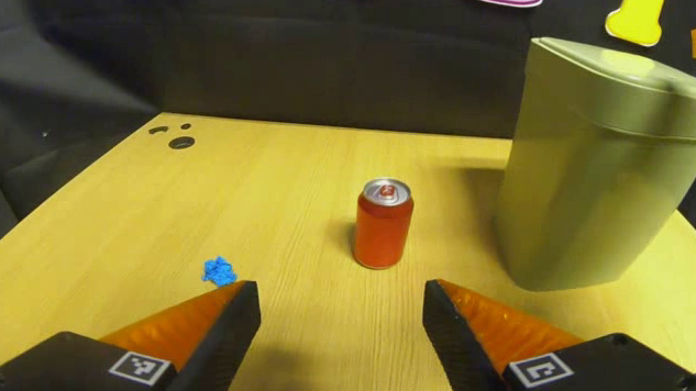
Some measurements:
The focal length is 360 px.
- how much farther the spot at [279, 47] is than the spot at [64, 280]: 24cm
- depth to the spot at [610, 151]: 23cm
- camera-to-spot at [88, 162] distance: 70cm
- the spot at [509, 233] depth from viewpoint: 42cm
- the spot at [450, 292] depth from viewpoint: 15cm
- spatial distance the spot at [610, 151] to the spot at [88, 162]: 97cm
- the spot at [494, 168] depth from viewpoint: 61cm
